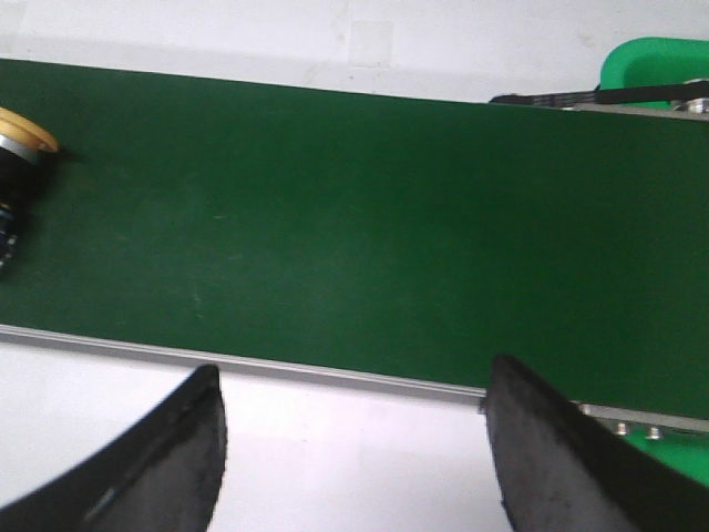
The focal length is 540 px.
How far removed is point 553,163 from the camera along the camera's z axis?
28.0 centimetres

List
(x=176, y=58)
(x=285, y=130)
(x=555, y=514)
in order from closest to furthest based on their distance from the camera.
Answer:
1. (x=555, y=514)
2. (x=285, y=130)
3. (x=176, y=58)

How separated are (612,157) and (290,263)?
0.17 meters

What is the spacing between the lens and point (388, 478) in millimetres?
300

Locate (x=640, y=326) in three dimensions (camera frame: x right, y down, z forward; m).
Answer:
(0.132, 0.033, 0.250)

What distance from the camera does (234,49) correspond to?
40.3 cm

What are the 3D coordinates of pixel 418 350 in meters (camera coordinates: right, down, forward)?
(0.031, 0.045, 0.250)

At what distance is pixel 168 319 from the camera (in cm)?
26.0

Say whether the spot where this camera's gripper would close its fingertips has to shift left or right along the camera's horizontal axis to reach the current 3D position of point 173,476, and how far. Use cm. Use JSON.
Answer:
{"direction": "left", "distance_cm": 3.0}

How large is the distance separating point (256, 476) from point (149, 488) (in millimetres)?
246

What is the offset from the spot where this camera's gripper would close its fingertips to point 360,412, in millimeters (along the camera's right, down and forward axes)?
(3, 59, 196)

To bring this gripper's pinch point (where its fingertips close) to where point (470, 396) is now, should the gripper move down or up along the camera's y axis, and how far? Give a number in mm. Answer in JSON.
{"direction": "down", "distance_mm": 32}

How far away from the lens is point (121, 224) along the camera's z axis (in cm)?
27.9

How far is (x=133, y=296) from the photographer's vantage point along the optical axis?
0.869 feet

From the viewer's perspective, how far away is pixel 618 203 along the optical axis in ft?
0.89

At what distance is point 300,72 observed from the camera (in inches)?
15.50

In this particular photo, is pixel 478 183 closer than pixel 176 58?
Yes

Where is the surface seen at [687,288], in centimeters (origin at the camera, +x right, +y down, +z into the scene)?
(15.6, 1.6, 25.5)

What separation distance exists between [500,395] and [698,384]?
186 millimetres

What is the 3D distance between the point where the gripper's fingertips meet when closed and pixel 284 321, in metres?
0.14

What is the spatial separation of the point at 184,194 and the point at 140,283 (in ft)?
0.17

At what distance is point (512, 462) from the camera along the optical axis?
0.10 metres

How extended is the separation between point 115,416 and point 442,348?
197mm

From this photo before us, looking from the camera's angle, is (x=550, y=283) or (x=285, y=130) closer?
(x=550, y=283)

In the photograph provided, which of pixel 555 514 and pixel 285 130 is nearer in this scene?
pixel 555 514

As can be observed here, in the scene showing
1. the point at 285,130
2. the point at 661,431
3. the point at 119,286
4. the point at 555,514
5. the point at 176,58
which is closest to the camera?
the point at 555,514

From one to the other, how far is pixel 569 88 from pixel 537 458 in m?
0.35
